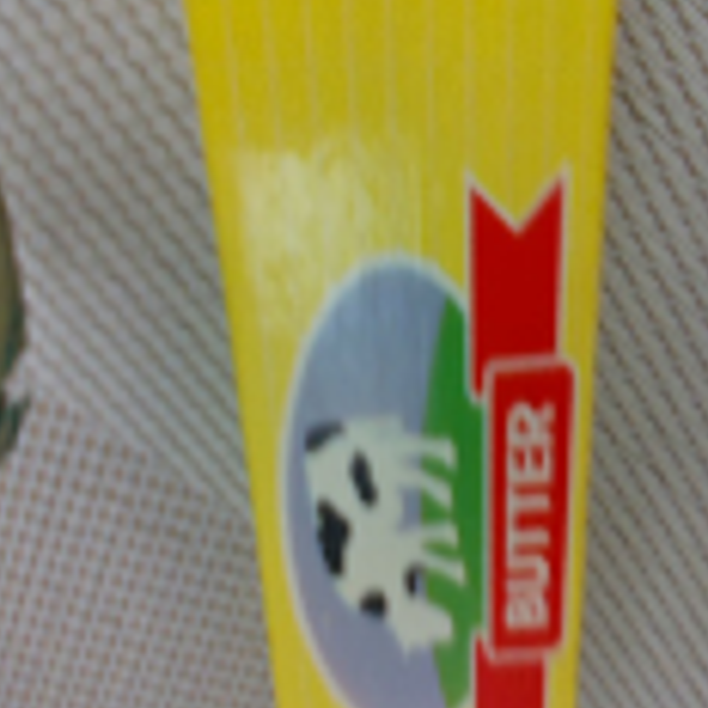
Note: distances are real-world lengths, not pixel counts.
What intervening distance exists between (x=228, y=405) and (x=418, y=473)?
0.099ft

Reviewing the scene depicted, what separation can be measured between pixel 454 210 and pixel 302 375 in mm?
18

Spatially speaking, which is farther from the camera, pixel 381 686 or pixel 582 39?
pixel 381 686

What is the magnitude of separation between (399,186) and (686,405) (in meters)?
0.049

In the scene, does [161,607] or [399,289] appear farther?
[161,607]

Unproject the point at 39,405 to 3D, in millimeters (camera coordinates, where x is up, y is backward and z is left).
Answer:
(-5, -92, 39)

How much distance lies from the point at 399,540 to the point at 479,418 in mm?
13

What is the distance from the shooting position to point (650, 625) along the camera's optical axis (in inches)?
3.99

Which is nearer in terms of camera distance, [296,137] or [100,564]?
[296,137]

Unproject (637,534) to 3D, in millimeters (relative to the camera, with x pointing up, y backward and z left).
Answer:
(-18, -97, -37)

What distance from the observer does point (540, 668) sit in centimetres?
8.0

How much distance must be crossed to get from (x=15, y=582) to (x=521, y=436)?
0.071 meters

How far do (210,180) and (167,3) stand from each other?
2.1 cm

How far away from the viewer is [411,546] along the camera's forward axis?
0.074 m

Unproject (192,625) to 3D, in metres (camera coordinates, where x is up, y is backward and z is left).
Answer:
(-0.028, -0.103, 0.022)

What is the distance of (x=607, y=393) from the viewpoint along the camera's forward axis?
9.0cm

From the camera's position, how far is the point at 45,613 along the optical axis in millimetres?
103

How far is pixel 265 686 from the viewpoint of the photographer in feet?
0.350

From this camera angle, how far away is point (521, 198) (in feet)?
0.202

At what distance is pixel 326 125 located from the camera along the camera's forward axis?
0.060m

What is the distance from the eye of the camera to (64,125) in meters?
0.081
